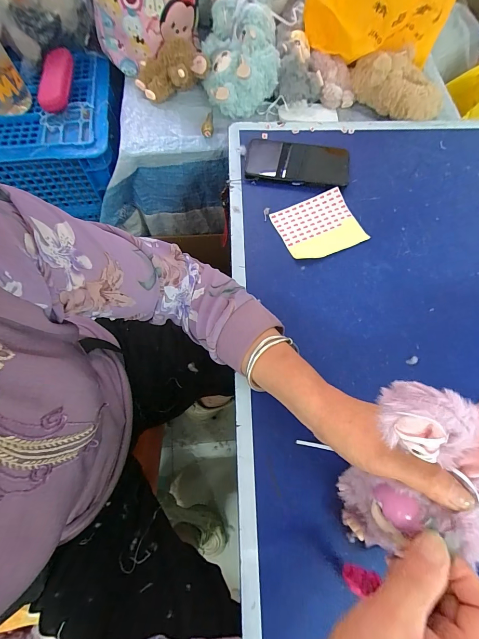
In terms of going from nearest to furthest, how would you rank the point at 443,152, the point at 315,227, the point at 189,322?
the point at 189,322 → the point at 315,227 → the point at 443,152

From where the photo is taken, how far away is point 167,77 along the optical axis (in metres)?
0.536

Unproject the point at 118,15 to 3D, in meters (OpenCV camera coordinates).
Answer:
(-0.201, -0.505, 0.496)

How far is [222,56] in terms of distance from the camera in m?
0.527

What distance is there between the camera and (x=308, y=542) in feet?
1.058

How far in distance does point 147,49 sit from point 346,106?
1.250 feet

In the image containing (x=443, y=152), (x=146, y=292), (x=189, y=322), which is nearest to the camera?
(x=146, y=292)

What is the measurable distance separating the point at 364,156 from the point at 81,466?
606 mm

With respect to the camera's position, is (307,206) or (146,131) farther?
(146,131)

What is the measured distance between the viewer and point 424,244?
0.454 m

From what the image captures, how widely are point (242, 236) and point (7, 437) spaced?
0.358m

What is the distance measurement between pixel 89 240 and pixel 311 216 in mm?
332

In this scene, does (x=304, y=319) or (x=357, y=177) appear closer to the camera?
(x=304, y=319)

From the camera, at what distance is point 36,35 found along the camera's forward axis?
0.516 m

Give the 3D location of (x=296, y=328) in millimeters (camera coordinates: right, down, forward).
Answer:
(76, 12, 402)

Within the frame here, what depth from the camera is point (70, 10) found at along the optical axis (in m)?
0.536

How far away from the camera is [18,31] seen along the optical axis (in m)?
0.526

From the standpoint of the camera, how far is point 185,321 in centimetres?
36.3

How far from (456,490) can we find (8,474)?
1.085ft

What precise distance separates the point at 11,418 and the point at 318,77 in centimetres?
68.5

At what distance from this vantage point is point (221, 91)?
51.5cm

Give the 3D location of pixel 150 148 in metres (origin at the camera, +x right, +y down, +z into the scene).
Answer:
(-0.157, -0.301, 0.528)

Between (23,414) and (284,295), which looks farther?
(284,295)
